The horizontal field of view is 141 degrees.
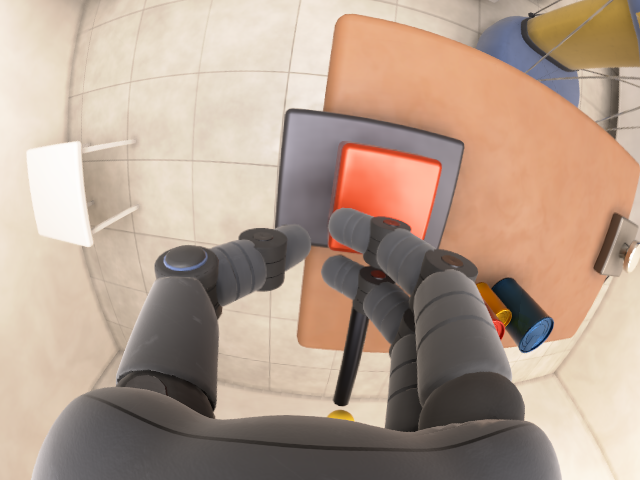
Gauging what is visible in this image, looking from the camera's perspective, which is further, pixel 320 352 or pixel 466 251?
pixel 320 352

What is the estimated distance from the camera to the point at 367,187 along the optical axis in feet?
0.533

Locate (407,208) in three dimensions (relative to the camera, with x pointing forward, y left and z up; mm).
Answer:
(167, -59, 21)

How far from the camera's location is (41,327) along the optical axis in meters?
0.782

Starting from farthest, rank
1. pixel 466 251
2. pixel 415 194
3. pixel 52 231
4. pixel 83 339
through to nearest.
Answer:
pixel 83 339 → pixel 52 231 → pixel 466 251 → pixel 415 194

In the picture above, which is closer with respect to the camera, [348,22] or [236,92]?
[348,22]

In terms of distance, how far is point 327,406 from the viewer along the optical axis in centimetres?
151.3

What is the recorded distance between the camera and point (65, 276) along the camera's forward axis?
1015 millimetres

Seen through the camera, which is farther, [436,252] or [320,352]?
[320,352]

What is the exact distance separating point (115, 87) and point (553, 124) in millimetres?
1517

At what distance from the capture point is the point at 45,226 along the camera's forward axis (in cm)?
67.4

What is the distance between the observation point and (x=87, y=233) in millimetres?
693

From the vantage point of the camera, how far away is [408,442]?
29 millimetres

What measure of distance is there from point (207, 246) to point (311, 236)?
104.4 cm

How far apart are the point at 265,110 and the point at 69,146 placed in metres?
0.759

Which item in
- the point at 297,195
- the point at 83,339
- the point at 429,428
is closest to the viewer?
the point at 429,428

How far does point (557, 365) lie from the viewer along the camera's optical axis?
5.327 feet

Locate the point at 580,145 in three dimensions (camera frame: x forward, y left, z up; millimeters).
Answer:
(202, -344, 125)

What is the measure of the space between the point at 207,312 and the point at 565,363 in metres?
3.148

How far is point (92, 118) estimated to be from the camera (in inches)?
34.01

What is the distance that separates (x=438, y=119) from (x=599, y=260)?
0.401m

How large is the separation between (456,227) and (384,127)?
138 mm

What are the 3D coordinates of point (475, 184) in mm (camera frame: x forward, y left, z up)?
(234, -163, 58)
